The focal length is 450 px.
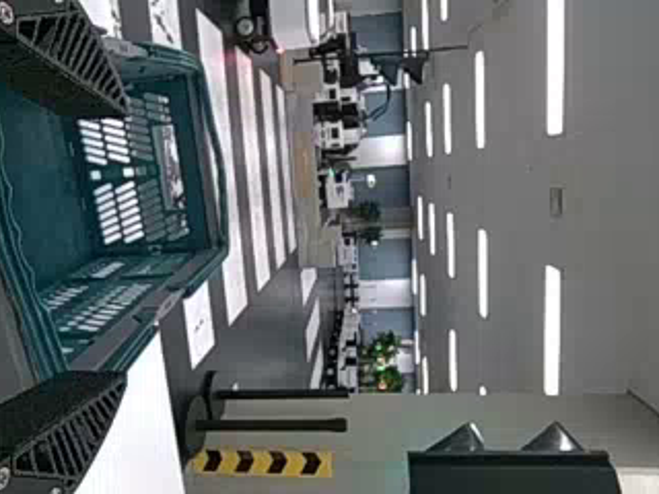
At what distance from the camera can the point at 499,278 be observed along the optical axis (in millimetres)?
5806

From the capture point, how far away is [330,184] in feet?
29.992

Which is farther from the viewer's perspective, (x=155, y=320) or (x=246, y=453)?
(x=246, y=453)

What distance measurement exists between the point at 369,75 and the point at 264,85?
6.382 meters

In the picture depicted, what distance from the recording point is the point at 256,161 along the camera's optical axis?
4.401m

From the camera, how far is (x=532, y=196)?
4551 millimetres

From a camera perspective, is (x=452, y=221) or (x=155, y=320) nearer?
(x=155, y=320)

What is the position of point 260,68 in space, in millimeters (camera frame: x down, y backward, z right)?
(-1955, -4833, -763)

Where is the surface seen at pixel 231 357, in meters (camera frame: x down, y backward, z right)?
(0.832, -3.323, -0.742)

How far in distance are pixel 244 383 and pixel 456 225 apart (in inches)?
219.59

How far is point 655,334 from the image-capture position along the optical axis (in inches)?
109.15

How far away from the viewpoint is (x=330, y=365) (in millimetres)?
9532

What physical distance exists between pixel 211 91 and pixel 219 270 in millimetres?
1284

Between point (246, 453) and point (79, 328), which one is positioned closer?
point (79, 328)

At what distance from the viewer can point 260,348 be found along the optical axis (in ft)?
13.889

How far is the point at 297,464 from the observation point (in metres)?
2.461

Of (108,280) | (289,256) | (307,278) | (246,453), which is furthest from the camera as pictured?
(307,278)

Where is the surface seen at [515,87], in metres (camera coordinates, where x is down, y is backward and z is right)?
(-1.701, -4.886, 1.968)

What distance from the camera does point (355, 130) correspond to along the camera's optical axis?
9855 millimetres

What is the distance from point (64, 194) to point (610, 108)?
139.23 inches

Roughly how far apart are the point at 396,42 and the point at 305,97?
519.0 centimetres

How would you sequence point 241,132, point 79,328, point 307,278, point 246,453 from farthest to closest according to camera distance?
point 307,278
point 241,132
point 246,453
point 79,328

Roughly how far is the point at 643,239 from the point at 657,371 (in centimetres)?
78.4
